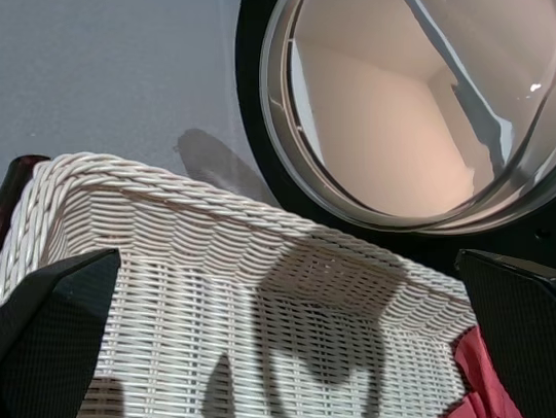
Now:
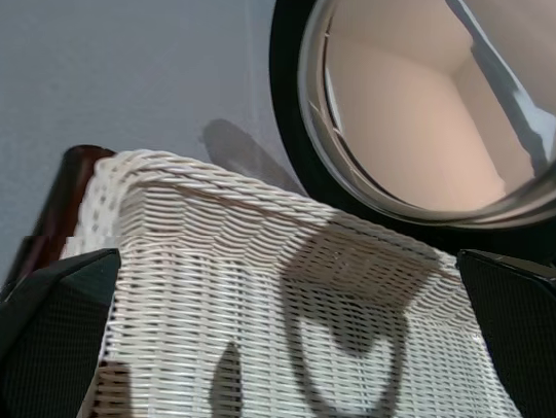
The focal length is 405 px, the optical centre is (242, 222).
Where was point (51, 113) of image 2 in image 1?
[21, 123]
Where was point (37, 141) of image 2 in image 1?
[5, 151]
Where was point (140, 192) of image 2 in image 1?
[84, 195]
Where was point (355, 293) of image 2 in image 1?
[320, 302]
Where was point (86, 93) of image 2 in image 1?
[58, 103]
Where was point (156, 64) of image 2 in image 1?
[131, 75]
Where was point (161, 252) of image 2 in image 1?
hidden
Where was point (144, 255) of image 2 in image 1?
hidden
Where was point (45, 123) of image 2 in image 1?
[15, 132]
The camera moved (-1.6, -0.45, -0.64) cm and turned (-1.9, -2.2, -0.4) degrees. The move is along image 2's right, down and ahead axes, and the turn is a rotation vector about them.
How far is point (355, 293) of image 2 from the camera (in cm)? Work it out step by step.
Same point in image 1: (320, 302)
Lens distortion: small
Without the rotation = (320, 302) rotated by (1.9, 2.2, 0.4) degrees = (335, 289)
Parallax in x = 335 - 355 = -20 px
Pixels from centre = 335 - 242 = 93 px
Depth = (focal length · move right - pixels from centre · move ahead) / parallax = (405 · (-1.6) - 93 · (-0.64)) / (-20) = (-648 - (-59.52)) / (-20) = -588.48 / (-20) = 29.4 cm
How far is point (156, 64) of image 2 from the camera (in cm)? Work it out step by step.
Same point in image 1: (131, 75)
Lens distortion: small
Without the rotation = (131, 75) rotated by (1.9, 2.2, 0.4) degrees = (147, 60)
Parallax in x = 147 - 156 = -9 px, too small to triangulate
Depth ≈ 79.4 cm
